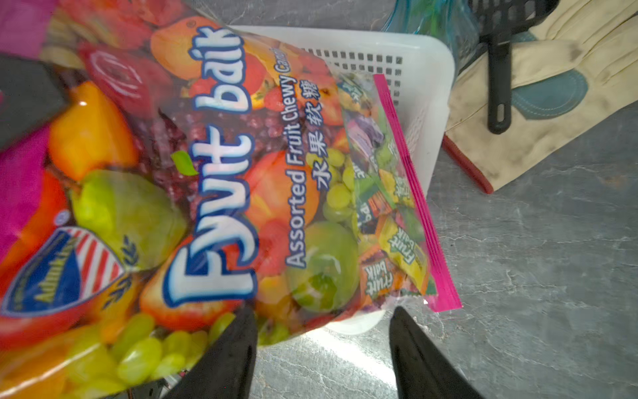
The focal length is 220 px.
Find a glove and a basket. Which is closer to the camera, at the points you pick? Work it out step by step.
Glove: at (575, 61), depth ≈ 24.5 cm
Basket: at (413, 59), depth ≈ 20.8 cm
Compare the depths: 20.8 < 24.5
Answer: basket
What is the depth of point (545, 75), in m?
0.251
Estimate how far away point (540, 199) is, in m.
0.245
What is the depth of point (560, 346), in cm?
22.1
